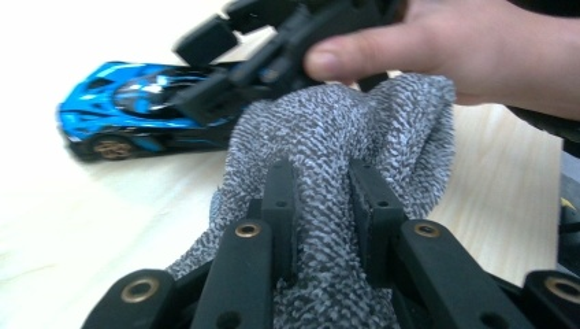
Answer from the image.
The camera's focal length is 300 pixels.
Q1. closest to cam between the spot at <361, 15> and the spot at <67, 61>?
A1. the spot at <361, 15>

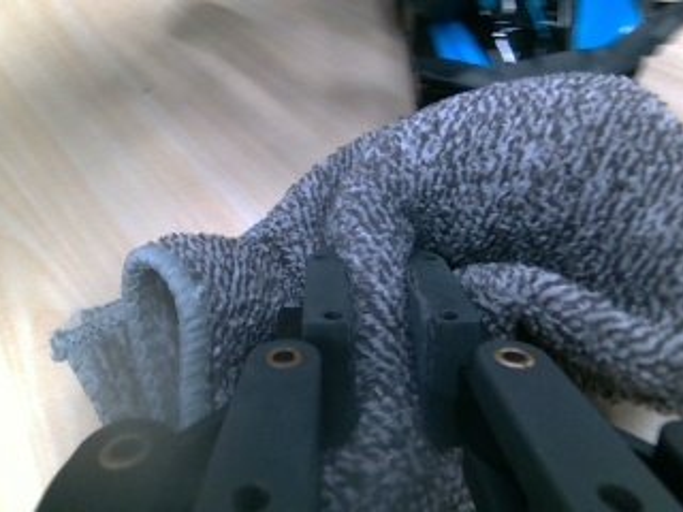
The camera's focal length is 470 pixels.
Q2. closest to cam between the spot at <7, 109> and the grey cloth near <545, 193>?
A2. the grey cloth near <545, 193>

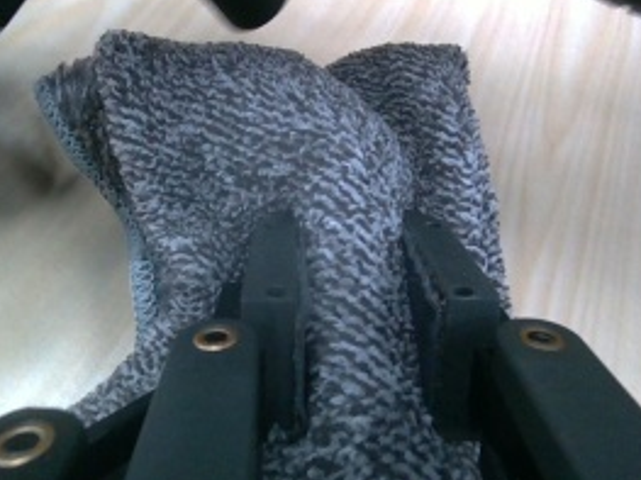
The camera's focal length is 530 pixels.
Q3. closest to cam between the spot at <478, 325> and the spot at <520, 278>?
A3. the spot at <478, 325>

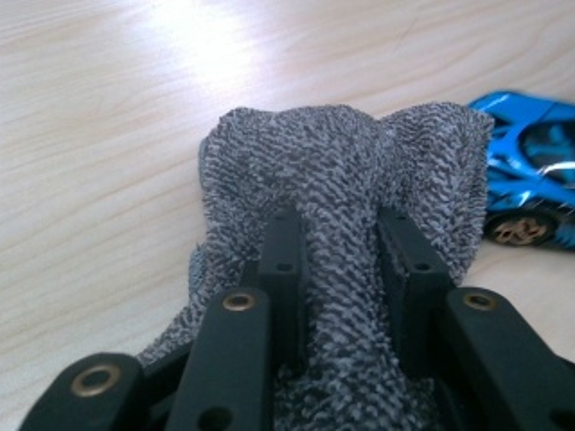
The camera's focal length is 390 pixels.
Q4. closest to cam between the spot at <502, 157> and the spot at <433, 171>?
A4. the spot at <433, 171>

